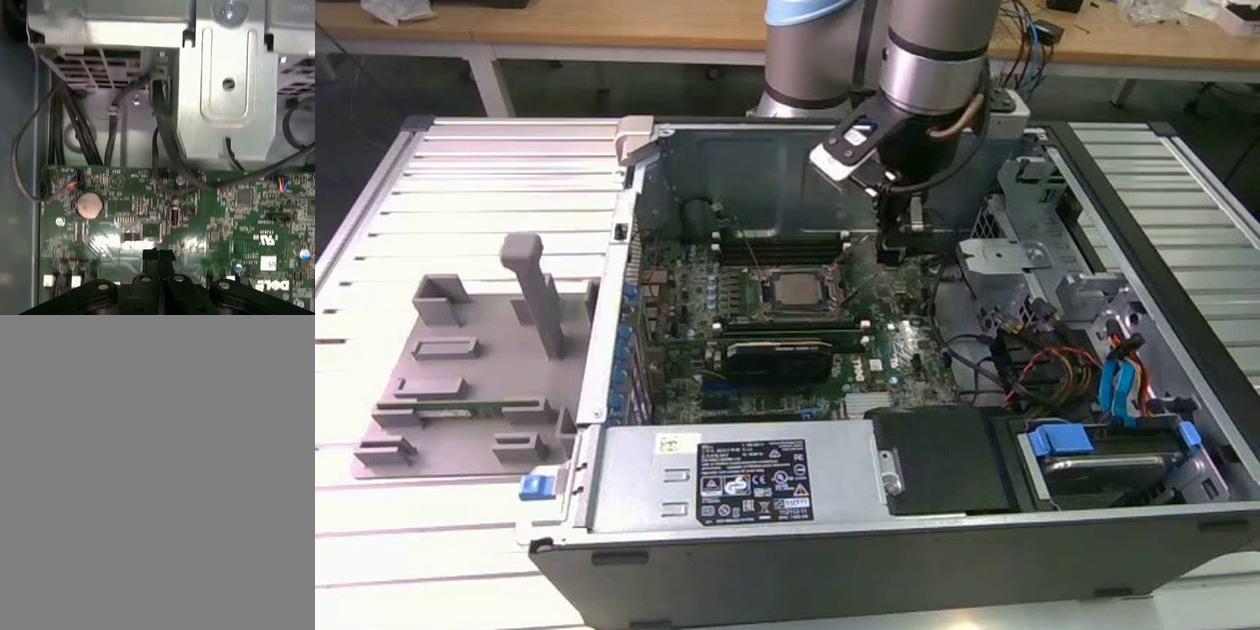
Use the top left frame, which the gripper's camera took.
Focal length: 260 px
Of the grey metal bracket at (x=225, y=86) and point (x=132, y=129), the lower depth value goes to the grey metal bracket at (x=225, y=86).
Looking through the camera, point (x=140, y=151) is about 22 cm away.
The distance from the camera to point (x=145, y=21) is 13 cm.
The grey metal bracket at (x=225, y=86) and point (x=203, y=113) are 2 cm apart.
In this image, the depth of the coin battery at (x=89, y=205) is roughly 20 cm.
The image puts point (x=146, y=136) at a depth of 22 cm.
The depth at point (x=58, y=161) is 21 cm.
